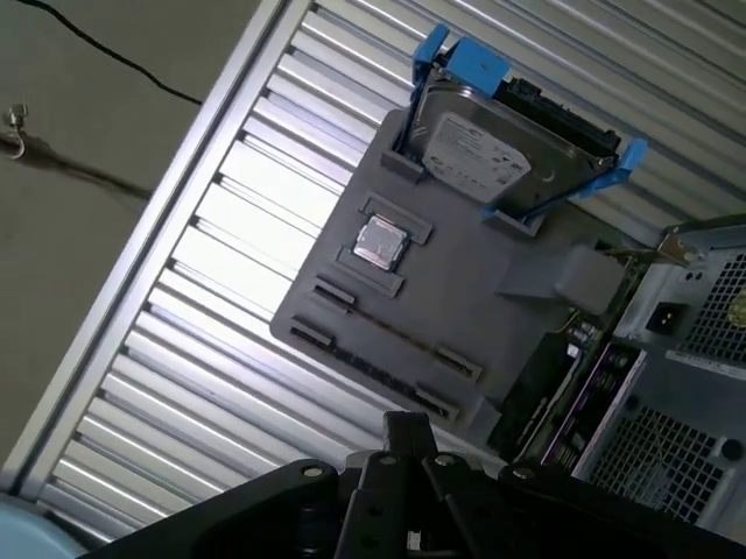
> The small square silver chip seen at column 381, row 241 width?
Best guess: 34 millimeters.
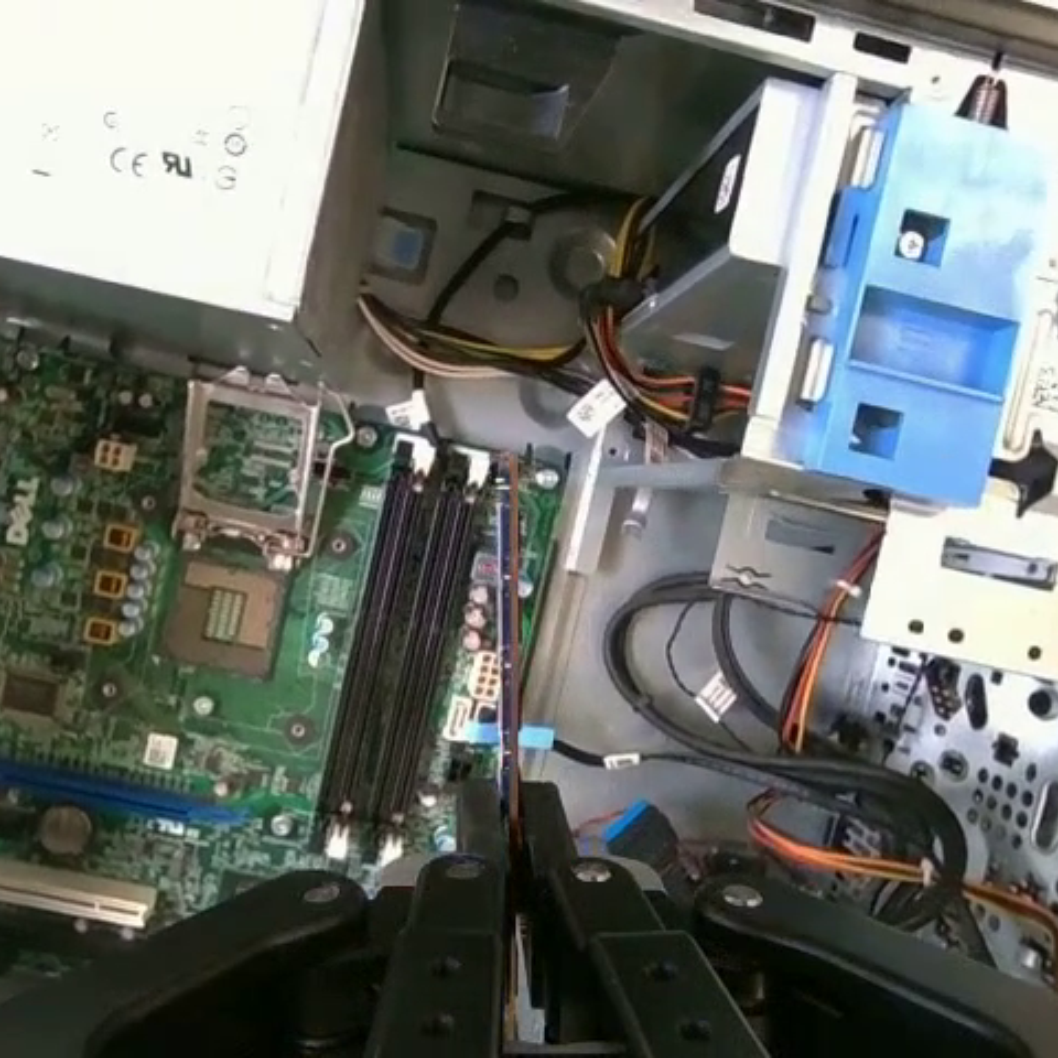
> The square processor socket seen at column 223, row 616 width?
Best guess: 42 millimeters.
